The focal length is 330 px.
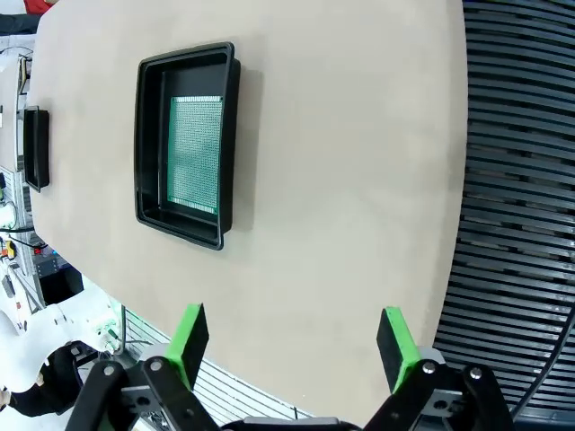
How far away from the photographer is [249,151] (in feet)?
0.968

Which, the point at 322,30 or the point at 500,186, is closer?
the point at 500,186

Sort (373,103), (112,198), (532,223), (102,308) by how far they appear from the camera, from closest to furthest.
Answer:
(532,223)
(373,103)
(112,198)
(102,308)

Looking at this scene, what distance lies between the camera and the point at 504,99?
16.9 centimetres

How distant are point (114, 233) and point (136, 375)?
0.421 m

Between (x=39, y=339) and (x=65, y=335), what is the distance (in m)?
0.075

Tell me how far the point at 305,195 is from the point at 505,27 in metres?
0.212

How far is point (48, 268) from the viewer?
1.526 metres

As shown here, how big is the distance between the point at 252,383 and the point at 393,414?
1.117 feet

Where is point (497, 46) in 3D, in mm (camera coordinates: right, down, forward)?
(142, -120, 160)

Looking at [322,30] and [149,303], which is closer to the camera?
[322,30]

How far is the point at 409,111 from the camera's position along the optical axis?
0.219 m

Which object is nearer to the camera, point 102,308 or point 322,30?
point 322,30

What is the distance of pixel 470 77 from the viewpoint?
18.0 cm

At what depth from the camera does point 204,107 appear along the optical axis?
30.7 centimetres

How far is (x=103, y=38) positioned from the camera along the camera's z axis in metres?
0.382

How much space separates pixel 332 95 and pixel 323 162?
57 millimetres

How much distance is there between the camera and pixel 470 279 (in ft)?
0.673

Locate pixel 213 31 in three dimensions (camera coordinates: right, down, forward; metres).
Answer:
(-0.077, -0.198, 0.286)

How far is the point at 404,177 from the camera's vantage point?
233 mm

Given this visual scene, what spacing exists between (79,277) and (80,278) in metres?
0.016

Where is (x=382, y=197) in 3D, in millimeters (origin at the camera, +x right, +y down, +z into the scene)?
(75, -20, 245)

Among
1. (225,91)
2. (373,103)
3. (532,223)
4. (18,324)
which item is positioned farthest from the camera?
(18,324)
